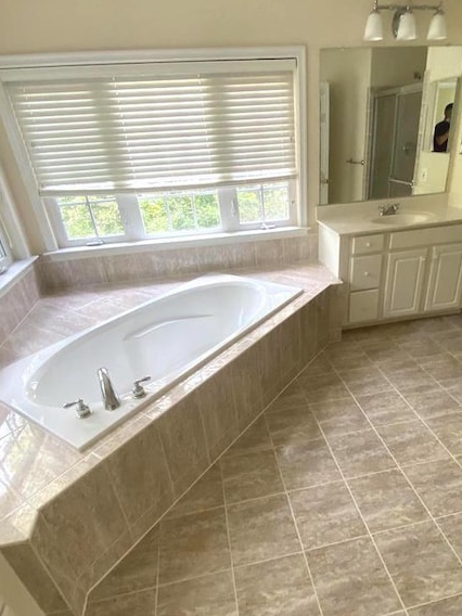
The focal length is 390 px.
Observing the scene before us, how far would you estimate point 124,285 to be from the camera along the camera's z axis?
285 cm

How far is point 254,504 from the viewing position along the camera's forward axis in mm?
1641

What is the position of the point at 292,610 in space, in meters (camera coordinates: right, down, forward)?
(0.21, 1.04, 1.24)

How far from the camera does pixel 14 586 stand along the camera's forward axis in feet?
3.85

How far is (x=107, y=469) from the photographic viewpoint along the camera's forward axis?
1405mm

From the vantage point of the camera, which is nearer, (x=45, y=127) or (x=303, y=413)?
(x=303, y=413)

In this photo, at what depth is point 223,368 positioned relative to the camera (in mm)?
1853

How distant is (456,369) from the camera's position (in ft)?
7.62

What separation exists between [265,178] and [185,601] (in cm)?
245

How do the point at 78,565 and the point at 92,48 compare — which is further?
the point at 92,48

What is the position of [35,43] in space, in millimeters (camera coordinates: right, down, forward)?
(-1048, -1429, 2385)

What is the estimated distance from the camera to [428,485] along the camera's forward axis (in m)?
1.60

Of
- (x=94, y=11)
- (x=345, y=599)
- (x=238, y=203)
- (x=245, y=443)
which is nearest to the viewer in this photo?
(x=345, y=599)

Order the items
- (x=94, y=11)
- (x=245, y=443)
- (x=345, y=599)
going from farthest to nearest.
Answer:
(x=94, y=11) > (x=245, y=443) > (x=345, y=599)

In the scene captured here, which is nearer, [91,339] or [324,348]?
[91,339]

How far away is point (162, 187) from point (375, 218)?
59.8 inches

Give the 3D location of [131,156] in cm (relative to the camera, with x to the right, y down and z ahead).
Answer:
(-61, -94, 264)

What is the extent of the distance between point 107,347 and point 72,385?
32 cm

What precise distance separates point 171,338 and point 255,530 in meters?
1.35

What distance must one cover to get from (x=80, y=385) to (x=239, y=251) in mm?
1426

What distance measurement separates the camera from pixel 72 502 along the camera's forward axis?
130 cm

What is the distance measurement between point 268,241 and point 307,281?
47 centimetres
